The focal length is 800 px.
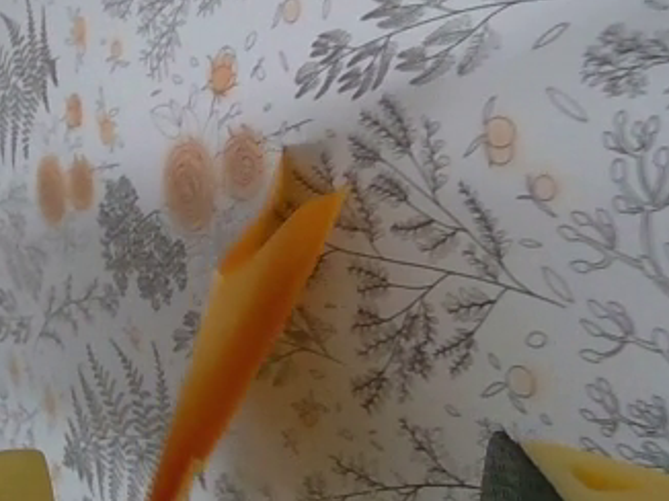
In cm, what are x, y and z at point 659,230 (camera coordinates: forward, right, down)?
(19.8, 7.7, -0.5)

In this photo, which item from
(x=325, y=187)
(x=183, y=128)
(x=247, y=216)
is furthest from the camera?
(x=183, y=128)

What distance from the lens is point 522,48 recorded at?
0.218 m

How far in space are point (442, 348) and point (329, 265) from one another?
0.054 meters

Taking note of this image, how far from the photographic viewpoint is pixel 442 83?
23.9 cm

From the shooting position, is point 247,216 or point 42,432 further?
point 42,432

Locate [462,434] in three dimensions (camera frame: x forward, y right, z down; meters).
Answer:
(0.251, 0.038, 0.055)

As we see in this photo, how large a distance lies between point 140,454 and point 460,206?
24.0 cm

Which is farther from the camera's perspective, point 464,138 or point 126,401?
point 126,401

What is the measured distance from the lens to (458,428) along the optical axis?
251mm

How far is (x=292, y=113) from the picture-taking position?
29.0 centimetres

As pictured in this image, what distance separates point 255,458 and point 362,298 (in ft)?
0.318

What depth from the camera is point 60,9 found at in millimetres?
421

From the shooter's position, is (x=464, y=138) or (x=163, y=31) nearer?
(x=464, y=138)

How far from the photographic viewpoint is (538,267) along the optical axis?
224 mm

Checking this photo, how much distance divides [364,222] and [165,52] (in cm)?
14.0

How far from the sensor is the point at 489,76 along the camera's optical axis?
0.745ft

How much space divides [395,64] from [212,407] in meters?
0.126

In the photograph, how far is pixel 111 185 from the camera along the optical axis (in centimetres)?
39.7

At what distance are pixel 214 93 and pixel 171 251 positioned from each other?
79mm

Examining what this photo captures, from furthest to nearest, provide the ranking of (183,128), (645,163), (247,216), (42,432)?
(42,432)
(183,128)
(247,216)
(645,163)

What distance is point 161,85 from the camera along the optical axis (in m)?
0.354

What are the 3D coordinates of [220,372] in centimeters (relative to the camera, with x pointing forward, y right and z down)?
(26.8, -3.8, 4.0)
